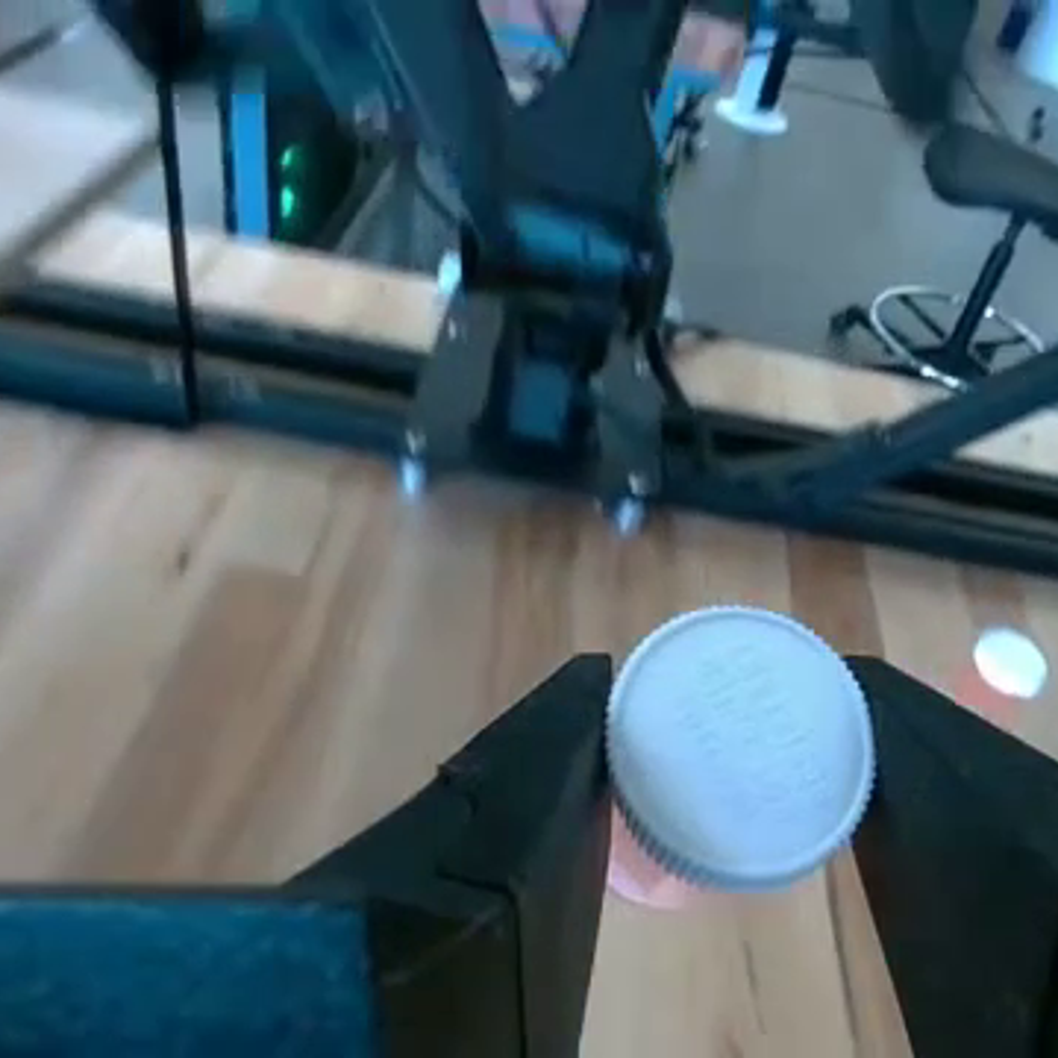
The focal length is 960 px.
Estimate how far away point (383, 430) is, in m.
0.47
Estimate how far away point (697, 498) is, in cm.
49.1
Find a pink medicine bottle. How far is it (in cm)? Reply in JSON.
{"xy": [739, 753], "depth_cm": 8.9}
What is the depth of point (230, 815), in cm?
31.9
